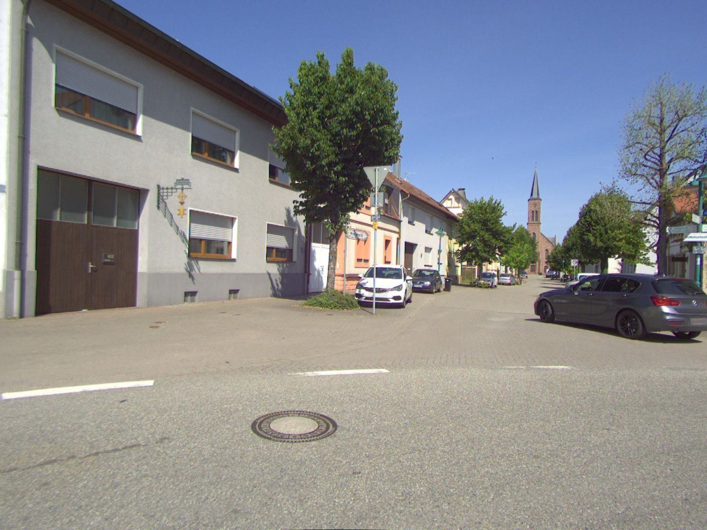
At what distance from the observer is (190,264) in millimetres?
13444

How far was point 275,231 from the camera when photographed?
17.9 metres

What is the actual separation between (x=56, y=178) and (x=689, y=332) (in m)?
14.7

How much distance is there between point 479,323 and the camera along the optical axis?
1146cm

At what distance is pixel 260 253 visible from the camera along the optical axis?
1672cm

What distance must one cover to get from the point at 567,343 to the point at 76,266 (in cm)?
1131

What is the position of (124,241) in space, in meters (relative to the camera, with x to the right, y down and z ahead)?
(-6.24, -0.62, 11.69)

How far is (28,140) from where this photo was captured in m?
9.13

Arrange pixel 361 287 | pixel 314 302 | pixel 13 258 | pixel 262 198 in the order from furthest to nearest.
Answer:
pixel 262 198, pixel 361 287, pixel 314 302, pixel 13 258

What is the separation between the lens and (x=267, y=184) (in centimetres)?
1707

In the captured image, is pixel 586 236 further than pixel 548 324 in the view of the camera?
Yes

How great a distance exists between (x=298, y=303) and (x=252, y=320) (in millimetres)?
3914

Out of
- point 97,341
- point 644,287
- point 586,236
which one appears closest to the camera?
point 97,341

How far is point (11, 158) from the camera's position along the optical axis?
884cm

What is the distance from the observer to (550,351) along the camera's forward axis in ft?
26.3

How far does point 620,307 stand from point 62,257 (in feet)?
42.4

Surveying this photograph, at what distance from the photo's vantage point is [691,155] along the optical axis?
69.9 ft

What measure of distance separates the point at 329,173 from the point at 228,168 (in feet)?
12.7

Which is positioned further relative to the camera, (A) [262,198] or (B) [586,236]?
(B) [586,236]

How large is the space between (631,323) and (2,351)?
11.8m

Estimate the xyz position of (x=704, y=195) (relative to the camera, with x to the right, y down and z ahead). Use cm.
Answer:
(1074, -204, 1366)

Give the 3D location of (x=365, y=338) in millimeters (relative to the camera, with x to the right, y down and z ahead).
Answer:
(238, 1407, 8634)
